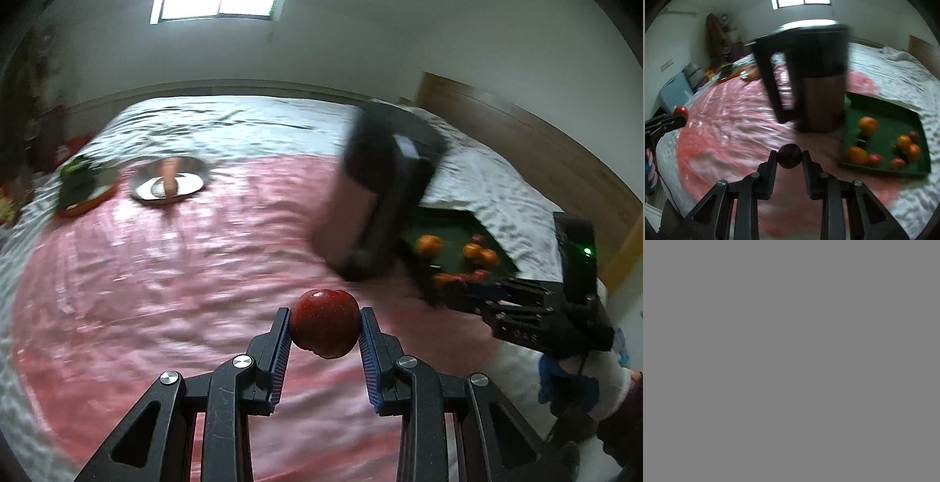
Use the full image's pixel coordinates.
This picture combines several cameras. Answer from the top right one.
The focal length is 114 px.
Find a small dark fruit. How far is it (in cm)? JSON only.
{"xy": [790, 156], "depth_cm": 11.0}
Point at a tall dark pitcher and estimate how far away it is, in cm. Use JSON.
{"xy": [816, 77], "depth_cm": 15.6}
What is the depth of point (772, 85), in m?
0.135
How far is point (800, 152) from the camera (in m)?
0.116
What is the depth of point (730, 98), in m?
0.387
